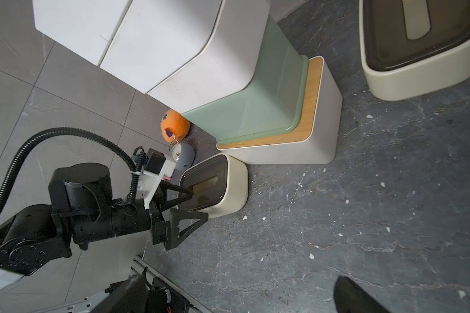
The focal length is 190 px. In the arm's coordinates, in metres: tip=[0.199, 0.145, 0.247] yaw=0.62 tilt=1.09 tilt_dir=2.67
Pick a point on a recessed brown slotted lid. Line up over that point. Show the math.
Recessed brown slotted lid: pixel (458, 18)
Going straight down, the gripper lands at: (365, 278)
Gap right in the image ≈ 0.161 m
Gap up in the image ≈ 0.235 m
Image right, in the arm's axes = (cos(yaw), sin(yaw)) = (cos(0.62), sin(0.62)) = (0.814, 0.581)
Image up, in the arm's axes = (-sin(yaw), cos(yaw)) = (-0.581, 0.814)
Move = gap right × image right + gap up × image up = 0.161 × (0.814, 0.581) + 0.235 × (-0.581, 0.814) = (-0.005, 0.285) m
New position = tip + move = (0.199, 0.145) + (-0.005, 0.285) = (0.194, 0.430) m
Distance to move = √((-0.005)² + 0.285²) = 0.285 m
Lined up to begin with (within 0.02 m)? 0.285 ≥ 0.02, so no
